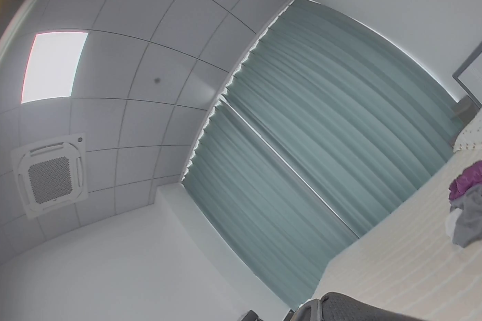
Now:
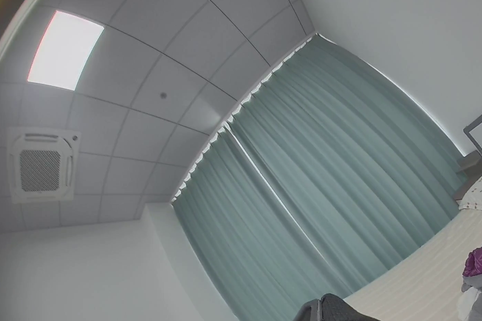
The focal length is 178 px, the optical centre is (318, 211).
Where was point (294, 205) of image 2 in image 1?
[298, 163]
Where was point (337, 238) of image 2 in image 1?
[341, 189]
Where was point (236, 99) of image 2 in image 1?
[227, 71]
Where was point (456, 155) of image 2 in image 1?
[449, 102]
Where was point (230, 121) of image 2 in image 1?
[225, 94]
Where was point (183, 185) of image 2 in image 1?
[190, 163]
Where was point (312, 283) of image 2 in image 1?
[323, 236]
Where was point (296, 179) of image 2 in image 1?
[297, 138]
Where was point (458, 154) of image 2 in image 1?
[451, 100]
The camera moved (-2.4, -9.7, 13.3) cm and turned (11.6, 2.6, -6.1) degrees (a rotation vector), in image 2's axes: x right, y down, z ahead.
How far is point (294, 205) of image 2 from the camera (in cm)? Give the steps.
In image 1: (298, 163)
Lens distortion: small
Corrected for the turn = (298, 163) rotated by (-11.6, -2.6, 6.1) degrees = (294, 198)
Parallax in y = 198 - 205 = -7 px, too small to triangulate
Estimated depth: about 181.0 cm
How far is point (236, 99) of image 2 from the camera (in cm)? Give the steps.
In image 1: (227, 71)
Lens distortion: too large to triangulate
Estimated depth: about 190.7 cm
